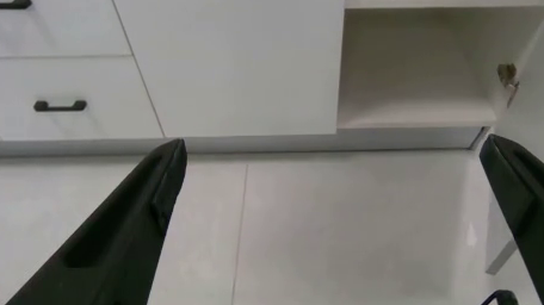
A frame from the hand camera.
Prompt: Depth of the point at [294, 288] from the viewer (millimetres)? No need to be exact.
Response: That's 728 millimeters.

Prompt: What depth does the camera see the point at [141, 11] at (millimetres)? No need to be exact.
Response: Somewhere near 689 millimeters.

Prompt: What depth would a depth sensor at the camera report for the point at [164, 300] (millimetres)? No need to be exact.
Response: Around 735 millimeters.

Prompt: What's the camera's distance to the point at [310, 107] (millimetres)? No need to be exact.
Response: Looks like 805 millimeters.

Prompt: With the point at [408, 260] as zero, what's the depth of the point at [106, 137] (millimetres)? No need to be exact.
Response: 155 millimeters farther.

